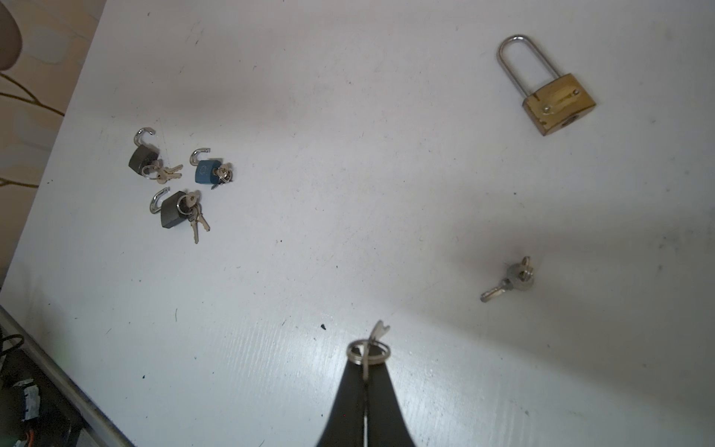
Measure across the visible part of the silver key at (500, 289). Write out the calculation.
Physical size ~ 3.5 cm
Edges: (482, 301), (532, 269)
Size in the image = sqrt((532 - 482)**2 + (301 - 269)**2) = 59 px
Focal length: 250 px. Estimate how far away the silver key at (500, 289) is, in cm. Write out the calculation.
Depth = focal length * physical size / size in the image = 250 * 3.5 / 59 = 14.8 cm
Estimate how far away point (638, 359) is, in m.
0.133
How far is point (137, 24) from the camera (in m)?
0.407
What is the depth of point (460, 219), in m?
0.177
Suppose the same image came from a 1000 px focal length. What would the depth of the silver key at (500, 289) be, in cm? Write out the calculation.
Depth = focal length * physical size / size in the image = 1000 * 3.5 / 59 = 59.3 cm
